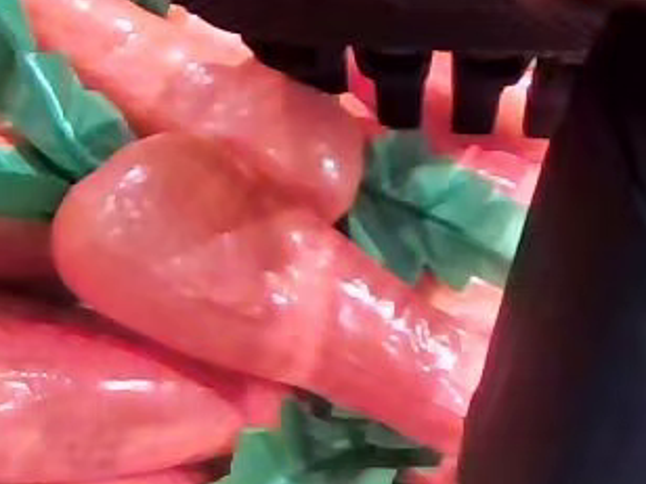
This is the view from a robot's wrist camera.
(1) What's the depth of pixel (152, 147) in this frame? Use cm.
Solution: 13.9 centimeters
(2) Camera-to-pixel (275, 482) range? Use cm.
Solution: 15.0 centimeters
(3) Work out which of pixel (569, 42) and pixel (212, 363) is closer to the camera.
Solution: Pixel (569, 42)
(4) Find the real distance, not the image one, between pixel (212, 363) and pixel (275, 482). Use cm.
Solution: 3.1 centimeters
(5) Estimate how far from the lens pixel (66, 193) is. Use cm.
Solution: 14.5 centimeters
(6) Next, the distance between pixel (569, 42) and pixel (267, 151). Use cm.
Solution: 9.7 centimeters
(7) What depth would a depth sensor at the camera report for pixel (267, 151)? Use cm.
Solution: 15.7 centimeters
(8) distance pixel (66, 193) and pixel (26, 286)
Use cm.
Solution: 2.0 centimeters
